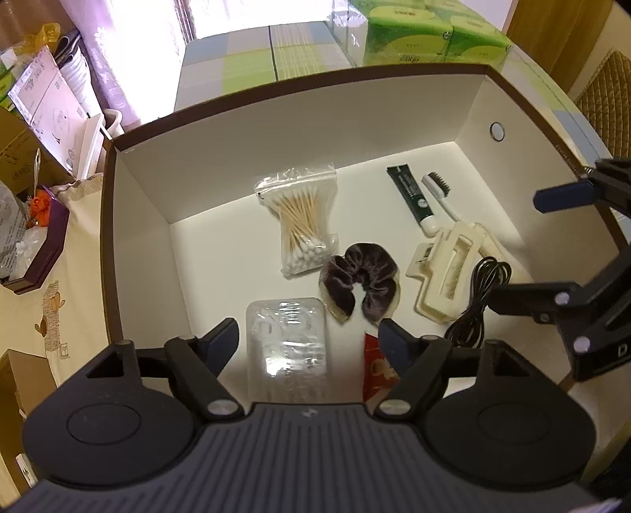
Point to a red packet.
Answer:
(376, 369)

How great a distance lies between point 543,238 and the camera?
22.9 cm

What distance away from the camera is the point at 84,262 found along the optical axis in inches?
21.23

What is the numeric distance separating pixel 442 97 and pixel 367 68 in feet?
0.321

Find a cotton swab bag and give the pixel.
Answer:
(301, 227)

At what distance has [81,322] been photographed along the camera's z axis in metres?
0.483

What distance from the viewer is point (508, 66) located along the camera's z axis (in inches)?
16.61

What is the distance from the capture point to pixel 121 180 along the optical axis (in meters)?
0.163

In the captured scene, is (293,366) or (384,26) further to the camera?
(384,26)

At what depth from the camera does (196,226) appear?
26.0 centimetres

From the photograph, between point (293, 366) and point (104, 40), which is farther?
point (104, 40)

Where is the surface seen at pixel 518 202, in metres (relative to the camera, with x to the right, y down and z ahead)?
(0.216, -0.053, 0.249)

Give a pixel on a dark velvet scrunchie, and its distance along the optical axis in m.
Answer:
[361,280], 0.211 m

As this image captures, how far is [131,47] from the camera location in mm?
896

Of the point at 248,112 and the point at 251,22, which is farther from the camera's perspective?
the point at 251,22

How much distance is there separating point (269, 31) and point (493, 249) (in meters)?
0.510

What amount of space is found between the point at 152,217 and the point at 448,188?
0.276m

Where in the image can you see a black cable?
[478,296]

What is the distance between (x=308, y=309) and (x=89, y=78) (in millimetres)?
1369

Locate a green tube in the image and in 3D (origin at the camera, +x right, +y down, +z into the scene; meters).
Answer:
(412, 199), at (0.096, -0.050, 0.264)

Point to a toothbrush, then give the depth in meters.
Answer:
(441, 193), 0.268 meters

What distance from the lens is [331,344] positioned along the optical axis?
0.221 m

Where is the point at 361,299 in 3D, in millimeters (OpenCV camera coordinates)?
(40, 37, 230)
